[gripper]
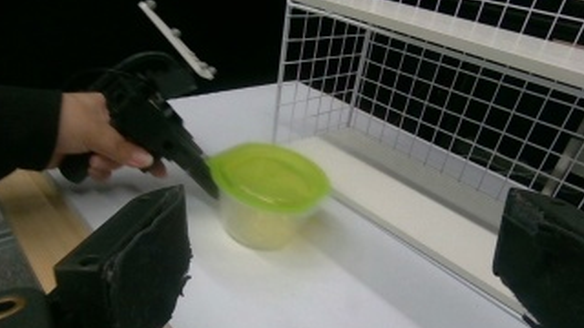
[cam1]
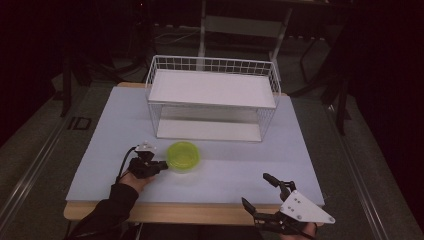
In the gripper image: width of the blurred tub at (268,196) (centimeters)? ~9.9 centimeters
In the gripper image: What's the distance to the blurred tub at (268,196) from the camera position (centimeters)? ~33.9 centimeters
